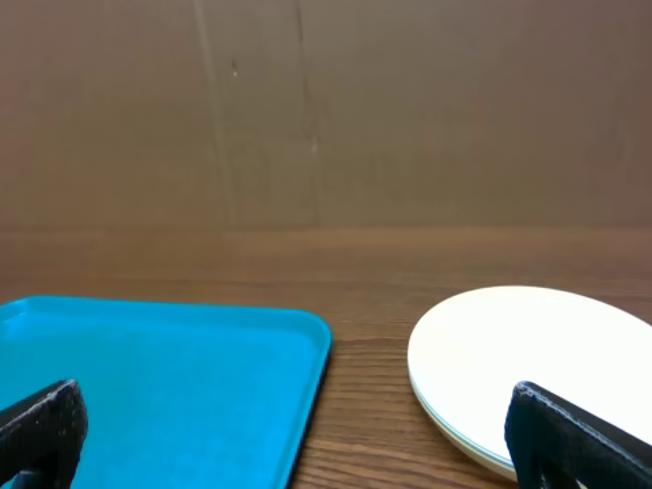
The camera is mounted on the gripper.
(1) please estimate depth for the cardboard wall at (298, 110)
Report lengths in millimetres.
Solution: I'd say 596 millimetres.
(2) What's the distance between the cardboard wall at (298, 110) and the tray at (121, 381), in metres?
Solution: My estimate is 0.40 metres.
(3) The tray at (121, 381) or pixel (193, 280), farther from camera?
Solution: It would be pixel (193, 280).
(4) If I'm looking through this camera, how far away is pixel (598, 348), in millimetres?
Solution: I'd say 350 millimetres.
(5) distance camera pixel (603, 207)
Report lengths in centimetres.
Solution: 56 centimetres from the camera.
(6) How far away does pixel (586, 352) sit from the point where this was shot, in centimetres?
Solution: 35 centimetres.
